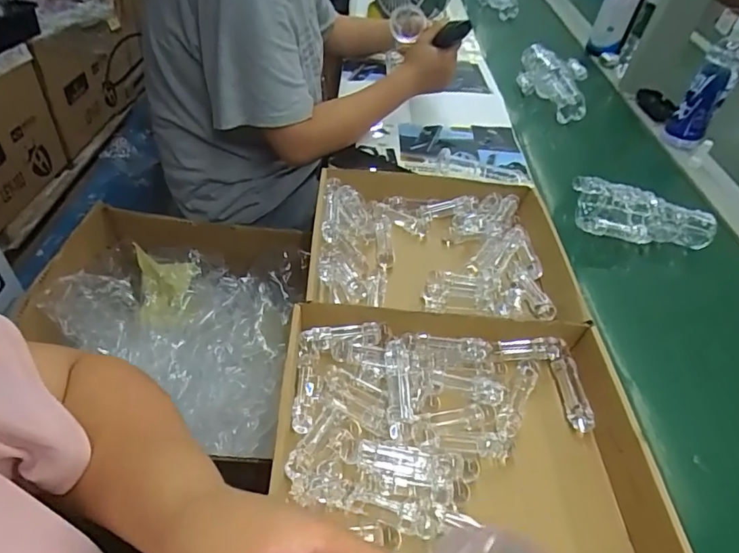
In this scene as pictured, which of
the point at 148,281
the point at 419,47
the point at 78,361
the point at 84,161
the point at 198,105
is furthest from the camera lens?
the point at 84,161

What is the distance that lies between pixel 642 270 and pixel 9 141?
178.6 cm

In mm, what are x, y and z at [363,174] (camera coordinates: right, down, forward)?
(-11, -145, 715)

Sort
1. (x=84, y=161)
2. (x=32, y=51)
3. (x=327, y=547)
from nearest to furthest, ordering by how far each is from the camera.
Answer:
(x=327, y=547) < (x=32, y=51) < (x=84, y=161)

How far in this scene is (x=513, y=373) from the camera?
0.517 meters

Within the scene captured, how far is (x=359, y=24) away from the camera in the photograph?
1090 mm

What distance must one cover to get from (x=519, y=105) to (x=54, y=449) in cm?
116.8

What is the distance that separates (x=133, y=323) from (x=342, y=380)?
0.433 meters

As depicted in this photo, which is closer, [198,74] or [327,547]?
[327,547]

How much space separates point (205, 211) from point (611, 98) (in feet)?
3.336

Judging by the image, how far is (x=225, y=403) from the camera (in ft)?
2.238

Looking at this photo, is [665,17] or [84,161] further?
[84,161]

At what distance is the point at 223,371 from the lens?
671 millimetres

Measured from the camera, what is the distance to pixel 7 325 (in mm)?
297

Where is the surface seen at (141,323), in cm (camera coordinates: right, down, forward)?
(-36.1, 7.4, 75.6)

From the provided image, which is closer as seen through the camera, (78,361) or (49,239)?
(78,361)

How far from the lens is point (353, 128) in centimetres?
88.5

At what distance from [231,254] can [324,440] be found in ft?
1.594

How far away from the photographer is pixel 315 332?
0.502 metres

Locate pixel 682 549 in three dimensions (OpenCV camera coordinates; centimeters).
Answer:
(22.9, 20.1, 36.7)

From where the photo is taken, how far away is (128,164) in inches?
83.23

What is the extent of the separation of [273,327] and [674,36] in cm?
112.3

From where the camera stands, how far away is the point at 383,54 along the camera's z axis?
3.784 feet
